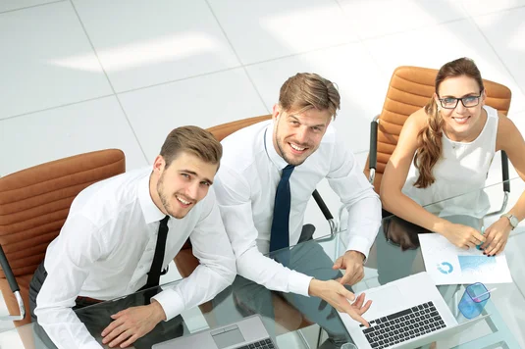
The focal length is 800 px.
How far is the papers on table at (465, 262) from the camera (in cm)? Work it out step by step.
Edges: (422, 259), (506, 257)
True size ≈ 31.4 cm
Size in pixels = √((506 − 422)² + (259 − 257)²) = 84 px
Depth = focal length × true size / size in pixels = 800 × 31.4 / 84 = 299.0 cm
